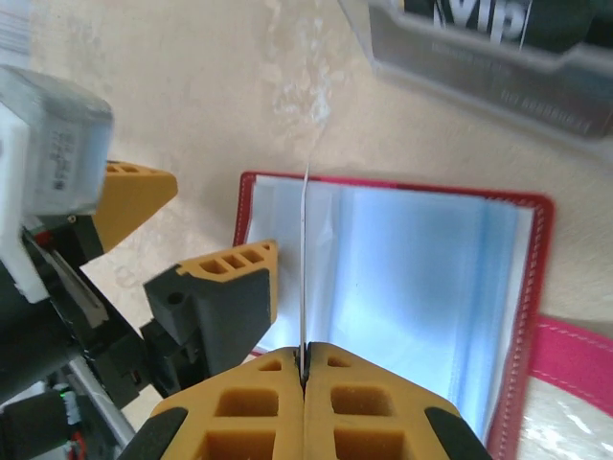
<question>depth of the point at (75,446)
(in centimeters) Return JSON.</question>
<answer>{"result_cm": 41.3}</answer>
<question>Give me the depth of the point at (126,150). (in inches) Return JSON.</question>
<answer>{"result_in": 13.1}</answer>
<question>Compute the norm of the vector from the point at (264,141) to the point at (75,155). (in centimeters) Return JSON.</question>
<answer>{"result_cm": 10.7}</answer>
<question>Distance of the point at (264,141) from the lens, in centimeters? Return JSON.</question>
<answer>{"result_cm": 21.6}</answer>
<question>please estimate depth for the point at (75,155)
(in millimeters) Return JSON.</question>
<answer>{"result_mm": 128}</answer>
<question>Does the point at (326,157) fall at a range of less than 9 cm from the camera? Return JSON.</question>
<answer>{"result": false}</answer>
